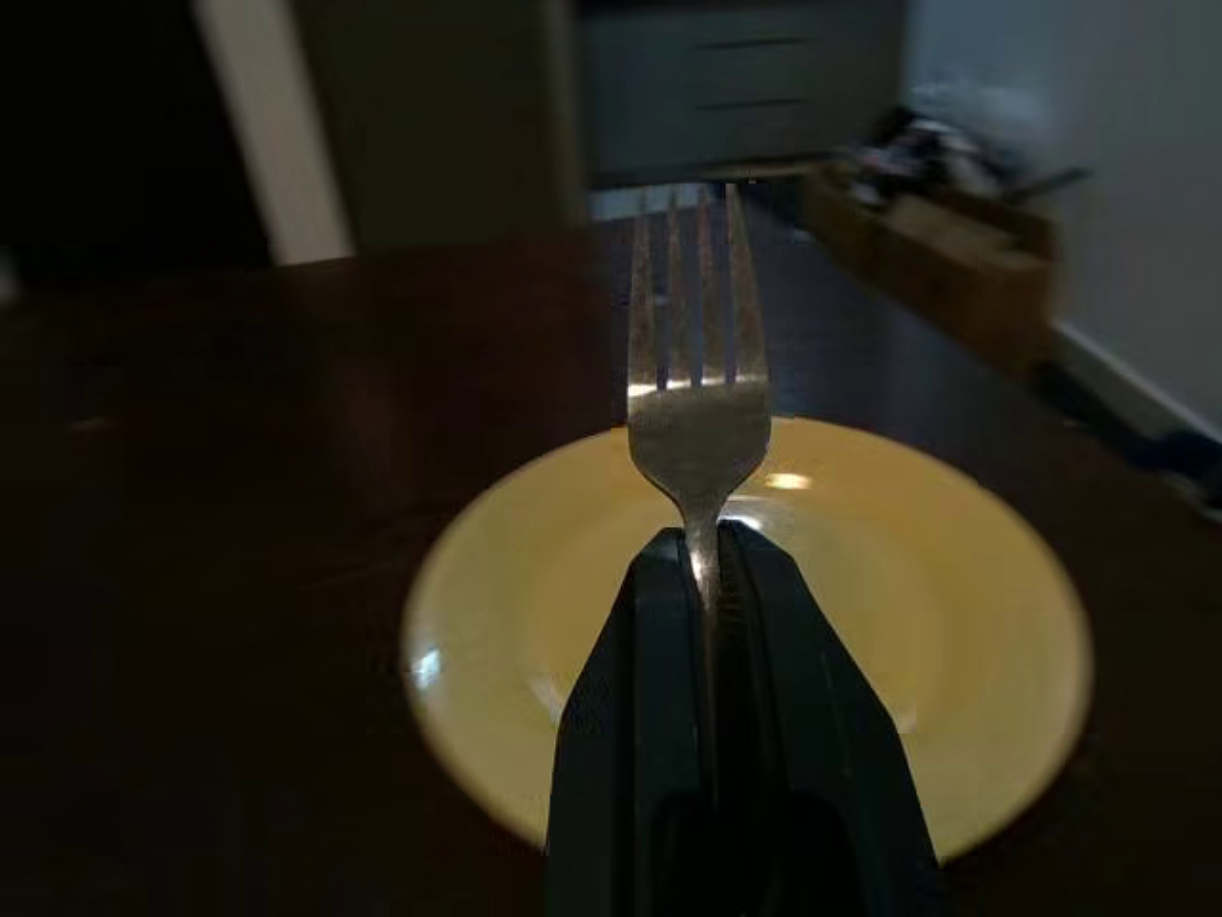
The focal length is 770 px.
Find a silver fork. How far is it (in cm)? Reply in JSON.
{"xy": [697, 428], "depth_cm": 12.6}
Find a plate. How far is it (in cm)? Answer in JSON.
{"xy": [948, 600], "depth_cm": 22.6}
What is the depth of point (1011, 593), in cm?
21.9
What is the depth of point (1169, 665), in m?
0.22
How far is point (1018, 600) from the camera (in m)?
0.22
